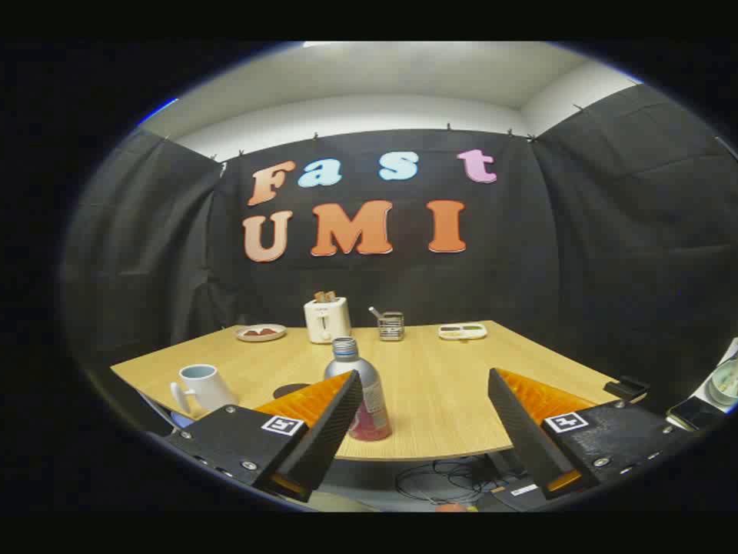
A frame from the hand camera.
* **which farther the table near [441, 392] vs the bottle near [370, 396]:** table
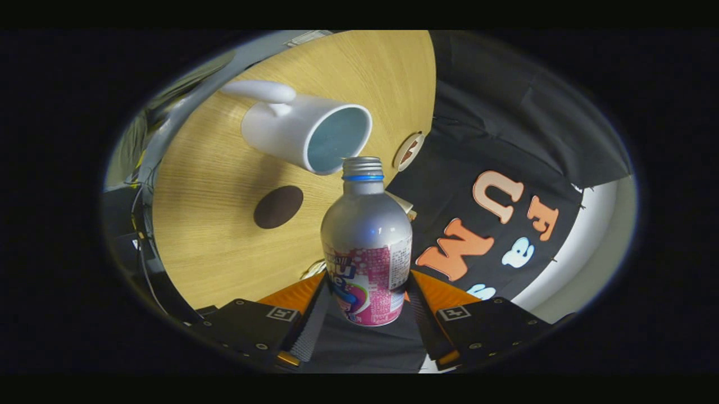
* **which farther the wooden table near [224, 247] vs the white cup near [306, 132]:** wooden table
